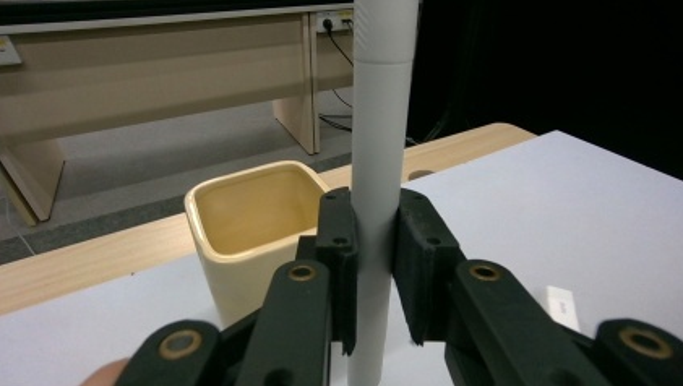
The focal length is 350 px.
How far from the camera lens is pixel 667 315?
279mm

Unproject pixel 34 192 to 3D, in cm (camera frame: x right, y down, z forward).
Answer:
(-124.1, -0.3, 141.6)

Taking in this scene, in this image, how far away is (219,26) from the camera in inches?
53.63

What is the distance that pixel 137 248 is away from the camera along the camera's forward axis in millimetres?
368

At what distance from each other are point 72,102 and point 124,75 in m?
0.208

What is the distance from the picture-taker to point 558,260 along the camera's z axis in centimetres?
32.8

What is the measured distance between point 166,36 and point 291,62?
50.2 cm

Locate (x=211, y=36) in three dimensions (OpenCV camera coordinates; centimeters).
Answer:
(-50.6, -61.0, 136.7)

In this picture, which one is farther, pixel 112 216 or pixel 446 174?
pixel 112 216

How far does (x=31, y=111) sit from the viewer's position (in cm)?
124.0

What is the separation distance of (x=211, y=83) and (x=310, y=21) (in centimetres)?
48.9

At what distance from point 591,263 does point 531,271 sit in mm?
61

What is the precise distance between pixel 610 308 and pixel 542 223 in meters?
0.108

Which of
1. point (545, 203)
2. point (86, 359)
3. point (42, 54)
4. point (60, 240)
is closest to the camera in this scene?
point (86, 359)

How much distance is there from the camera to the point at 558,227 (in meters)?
0.365

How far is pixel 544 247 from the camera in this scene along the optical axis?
0.343 meters

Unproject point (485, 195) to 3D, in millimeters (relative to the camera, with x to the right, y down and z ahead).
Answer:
(169, 3, 412)

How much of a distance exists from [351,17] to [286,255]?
157.8cm

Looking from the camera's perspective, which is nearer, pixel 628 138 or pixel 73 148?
pixel 628 138

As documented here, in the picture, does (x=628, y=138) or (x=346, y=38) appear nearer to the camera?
(x=628, y=138)

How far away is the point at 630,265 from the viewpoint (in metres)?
0.323

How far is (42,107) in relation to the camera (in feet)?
4.100

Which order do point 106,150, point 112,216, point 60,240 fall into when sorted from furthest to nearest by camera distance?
point 106,150, point 112,216, point 60,240
